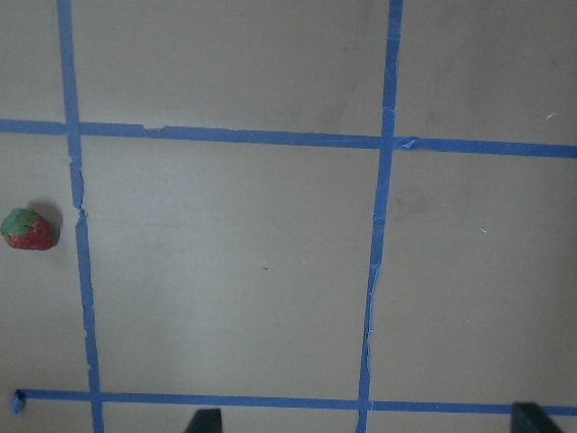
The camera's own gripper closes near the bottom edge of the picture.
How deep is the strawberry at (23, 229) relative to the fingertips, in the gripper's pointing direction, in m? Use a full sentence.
Only counting the approach direction, the strawberry at (23, 229) is forward of the fingertip plane by 0.199 meters.

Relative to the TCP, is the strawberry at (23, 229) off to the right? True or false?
false

